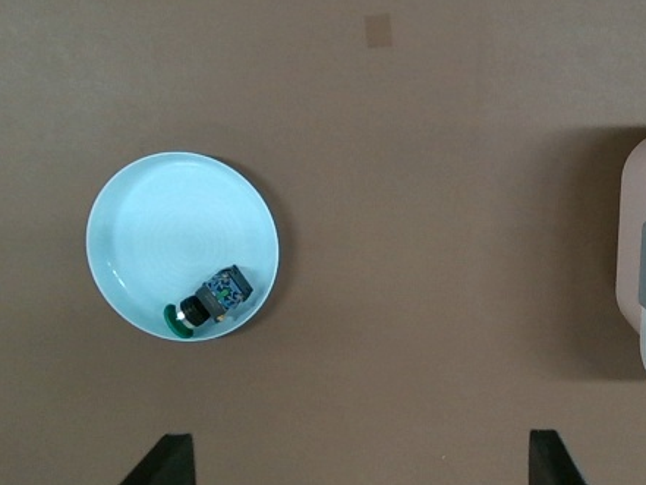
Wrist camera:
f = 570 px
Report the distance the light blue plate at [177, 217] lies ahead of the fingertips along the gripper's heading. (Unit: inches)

That'd be 15.6 in.

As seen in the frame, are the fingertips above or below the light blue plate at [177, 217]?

In the frame, the fingertips are below the light blue plate at [177, 217].

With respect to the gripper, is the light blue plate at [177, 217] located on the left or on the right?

Going by the photo, left.

